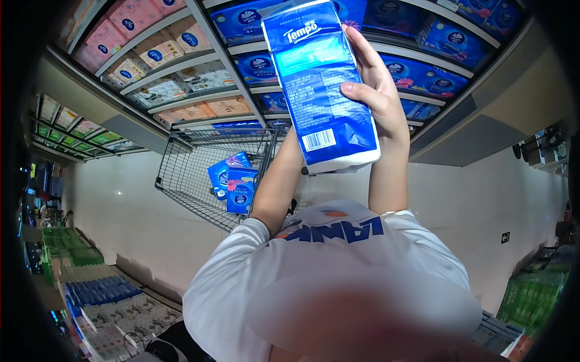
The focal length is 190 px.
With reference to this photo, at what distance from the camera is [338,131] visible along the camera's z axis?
22.2 cm

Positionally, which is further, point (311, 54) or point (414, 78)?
point (414, 78)

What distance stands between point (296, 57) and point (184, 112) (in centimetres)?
135.4

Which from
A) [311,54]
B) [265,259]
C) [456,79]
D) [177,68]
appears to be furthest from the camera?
[177,68]

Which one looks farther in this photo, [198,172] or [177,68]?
[198,172]

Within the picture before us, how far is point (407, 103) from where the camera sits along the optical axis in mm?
941

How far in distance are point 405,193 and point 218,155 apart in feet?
3.72

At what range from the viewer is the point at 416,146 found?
1.40 m

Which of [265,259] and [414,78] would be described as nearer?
[265,259]

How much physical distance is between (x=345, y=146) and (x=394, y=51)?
62.9cm

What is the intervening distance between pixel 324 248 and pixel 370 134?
0.551 feet

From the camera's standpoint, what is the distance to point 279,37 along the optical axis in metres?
0.19

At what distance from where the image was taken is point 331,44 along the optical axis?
0.603ft

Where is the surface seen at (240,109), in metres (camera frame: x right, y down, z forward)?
(-0.404, -0.471, 1.174)

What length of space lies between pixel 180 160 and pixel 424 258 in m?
1.28

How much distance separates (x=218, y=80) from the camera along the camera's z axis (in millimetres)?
871

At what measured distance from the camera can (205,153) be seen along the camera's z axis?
1.15m

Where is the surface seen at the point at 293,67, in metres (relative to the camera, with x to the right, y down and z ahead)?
(-0.007, -0.138, 0.201)

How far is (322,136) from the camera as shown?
0.23 meters

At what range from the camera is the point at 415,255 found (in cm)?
21.2

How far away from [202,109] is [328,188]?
3.743 ft

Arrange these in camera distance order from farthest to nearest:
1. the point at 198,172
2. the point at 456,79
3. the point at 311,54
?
the point at 198,172 → the point at 456,79 → the point at 311,54

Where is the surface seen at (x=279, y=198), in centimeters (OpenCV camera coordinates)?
(-4.3, 4.3, 41.0)
